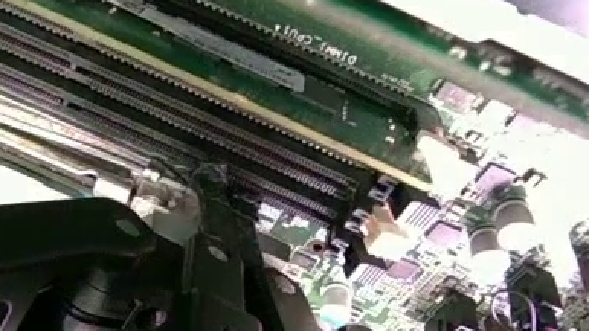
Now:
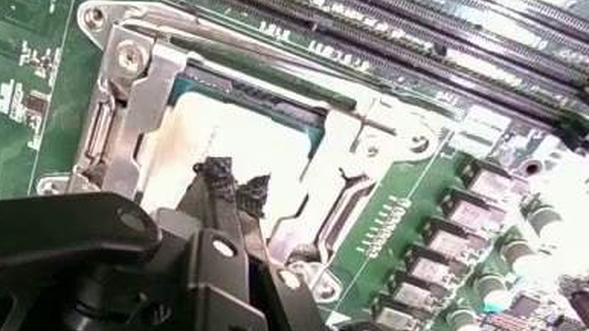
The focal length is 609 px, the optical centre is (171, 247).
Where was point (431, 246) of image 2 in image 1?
hidden
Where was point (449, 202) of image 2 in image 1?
hidden
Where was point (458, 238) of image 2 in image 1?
hidden
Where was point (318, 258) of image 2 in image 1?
hidden
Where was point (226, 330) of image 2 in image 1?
on the gripper
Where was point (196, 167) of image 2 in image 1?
out of view
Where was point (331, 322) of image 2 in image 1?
out of view
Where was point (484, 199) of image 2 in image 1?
hidden
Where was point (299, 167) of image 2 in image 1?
hidden
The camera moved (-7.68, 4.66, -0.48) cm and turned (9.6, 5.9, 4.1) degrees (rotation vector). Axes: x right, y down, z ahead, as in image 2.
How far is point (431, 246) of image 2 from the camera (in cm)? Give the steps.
Same point in image 1: hidden, so can't triangulate
Depth ≈ 17.6 cm
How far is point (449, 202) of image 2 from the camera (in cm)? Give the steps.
Same point in image 1: hidden, so can't triangulate
Depth ≈ 17.2 cm
